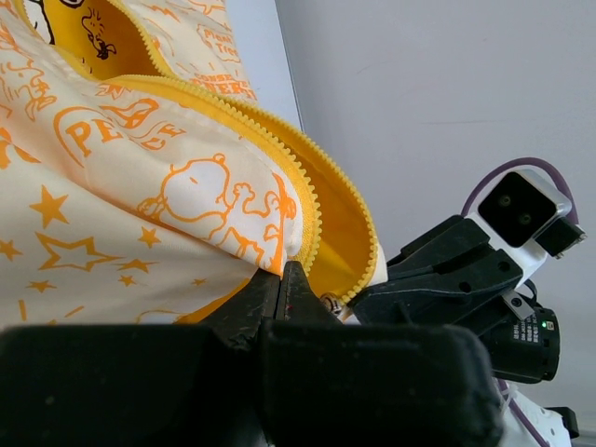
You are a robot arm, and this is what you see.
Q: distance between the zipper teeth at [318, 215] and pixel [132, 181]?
6.8 cm
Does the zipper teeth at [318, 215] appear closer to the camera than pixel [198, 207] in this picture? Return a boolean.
false
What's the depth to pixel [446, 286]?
20.4 cm
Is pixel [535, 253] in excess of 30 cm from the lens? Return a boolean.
false
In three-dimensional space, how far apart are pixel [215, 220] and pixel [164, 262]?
2.6 cm
